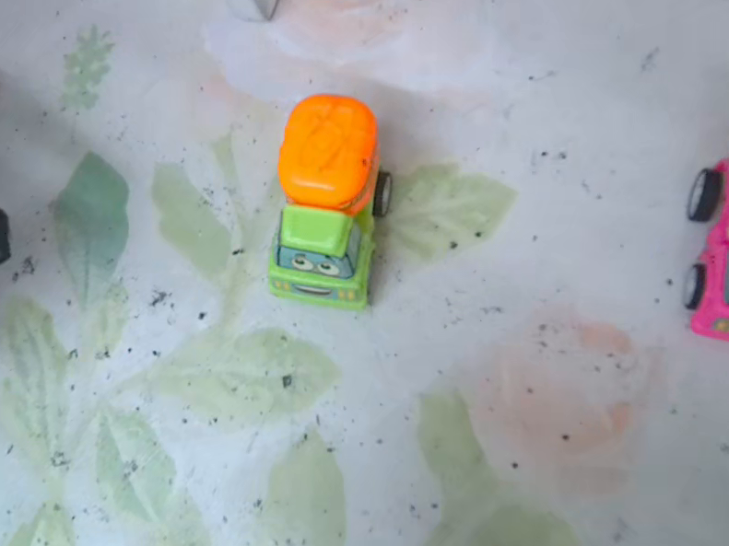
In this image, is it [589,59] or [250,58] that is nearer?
[589,59]

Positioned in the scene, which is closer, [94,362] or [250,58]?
[94,362]

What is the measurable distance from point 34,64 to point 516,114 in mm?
185

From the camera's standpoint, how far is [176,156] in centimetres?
21.2

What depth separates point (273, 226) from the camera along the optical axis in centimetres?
19.8

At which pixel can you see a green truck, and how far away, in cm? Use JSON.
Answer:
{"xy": [324, 206], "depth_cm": 16.3}

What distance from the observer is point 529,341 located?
6.92 inches

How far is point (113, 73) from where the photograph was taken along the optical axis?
0.227m

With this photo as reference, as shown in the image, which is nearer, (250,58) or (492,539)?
(492,539)

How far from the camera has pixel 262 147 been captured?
0.207 m

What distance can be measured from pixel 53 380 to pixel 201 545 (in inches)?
2.88

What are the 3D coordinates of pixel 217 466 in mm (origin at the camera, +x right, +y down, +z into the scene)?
(-45, 54, 181)

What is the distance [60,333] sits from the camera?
0.201 metres

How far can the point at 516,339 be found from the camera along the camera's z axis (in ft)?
0.578

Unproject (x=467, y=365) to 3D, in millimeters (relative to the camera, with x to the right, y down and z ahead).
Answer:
(27, 25, 177)

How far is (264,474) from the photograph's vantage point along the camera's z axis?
0.583ft

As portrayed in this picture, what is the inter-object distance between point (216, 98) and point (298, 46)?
0.033 m

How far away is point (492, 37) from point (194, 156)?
4.11 inches
